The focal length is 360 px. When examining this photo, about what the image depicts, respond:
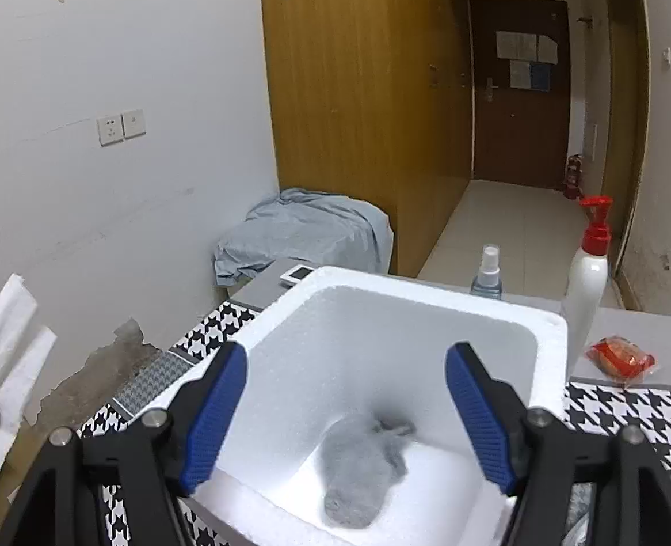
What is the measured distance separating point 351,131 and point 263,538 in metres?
1.43

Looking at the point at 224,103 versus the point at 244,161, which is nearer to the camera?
the point at 224,103

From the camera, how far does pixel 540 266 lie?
1.94m

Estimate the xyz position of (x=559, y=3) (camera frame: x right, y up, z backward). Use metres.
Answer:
(2.207, 2.638, -2.171)

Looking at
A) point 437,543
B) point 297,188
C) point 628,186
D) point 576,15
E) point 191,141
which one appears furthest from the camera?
point 576,15

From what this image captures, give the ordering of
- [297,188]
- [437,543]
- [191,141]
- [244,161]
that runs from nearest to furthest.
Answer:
[437,543] → [191,141] → [244,161] → [297,188]

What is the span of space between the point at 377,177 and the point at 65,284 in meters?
1.22

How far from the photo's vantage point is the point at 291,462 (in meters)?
0.24

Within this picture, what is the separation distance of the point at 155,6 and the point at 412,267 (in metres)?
1.69

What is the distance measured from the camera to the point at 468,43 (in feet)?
9.10

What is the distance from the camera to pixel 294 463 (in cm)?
24.6

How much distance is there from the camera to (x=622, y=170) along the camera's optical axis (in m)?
1.87

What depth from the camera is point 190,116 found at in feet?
3.64

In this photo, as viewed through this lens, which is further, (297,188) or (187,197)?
(297,188)

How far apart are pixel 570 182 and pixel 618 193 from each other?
1.01m

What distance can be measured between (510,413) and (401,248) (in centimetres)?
155.8

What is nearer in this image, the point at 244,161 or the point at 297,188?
the point at 244,161

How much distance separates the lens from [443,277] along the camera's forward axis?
1956mm

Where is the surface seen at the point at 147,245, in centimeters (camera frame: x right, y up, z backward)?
(-64.1, 8.8, -107.5)

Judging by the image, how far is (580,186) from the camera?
2819 millimetres

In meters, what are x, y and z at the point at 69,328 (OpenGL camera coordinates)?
(-0.814, -0.179, -0.845)

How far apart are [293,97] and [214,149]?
432 mm

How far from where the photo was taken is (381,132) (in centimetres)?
130.1
